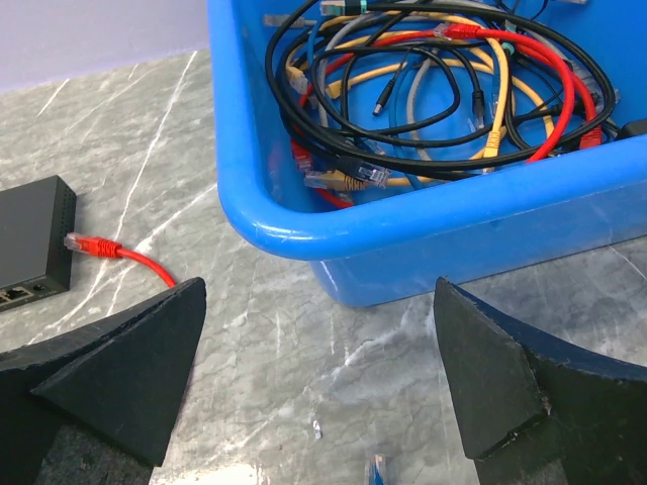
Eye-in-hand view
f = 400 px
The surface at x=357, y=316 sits 252 mm from the camera.
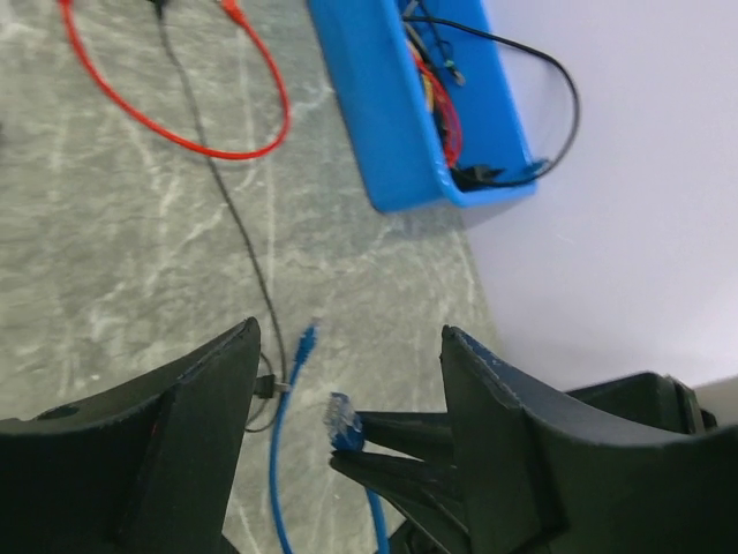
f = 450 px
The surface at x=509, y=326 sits 784 mm from the camera.
